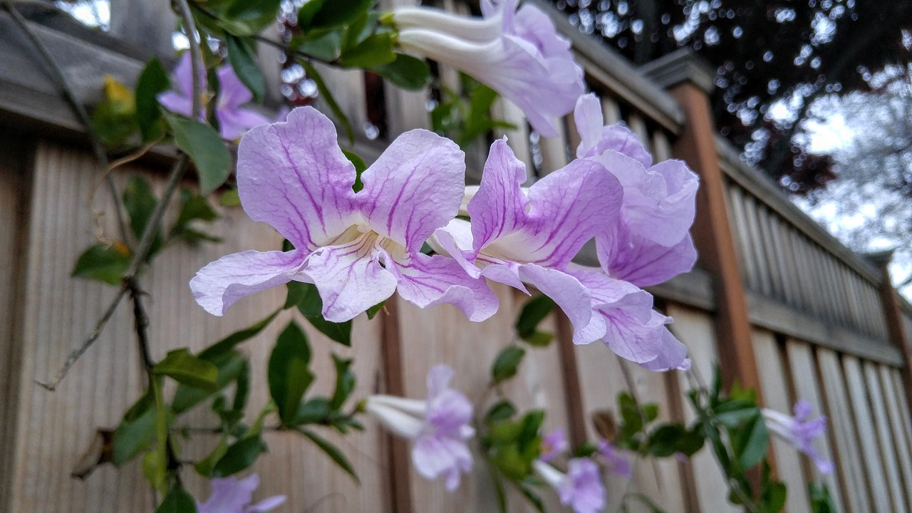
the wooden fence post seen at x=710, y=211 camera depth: 5 feet
